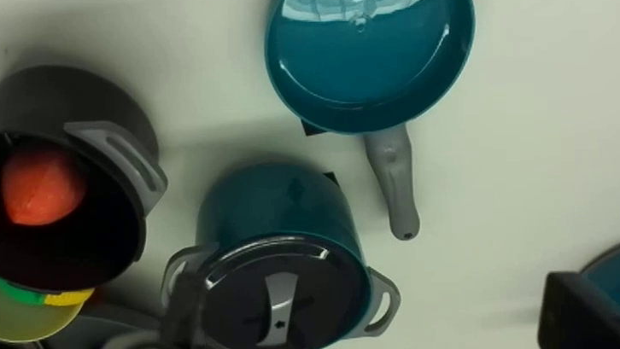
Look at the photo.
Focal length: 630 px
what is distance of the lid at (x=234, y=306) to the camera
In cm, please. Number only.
37.0
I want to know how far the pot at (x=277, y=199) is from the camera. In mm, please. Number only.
375
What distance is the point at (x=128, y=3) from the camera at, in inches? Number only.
13.6
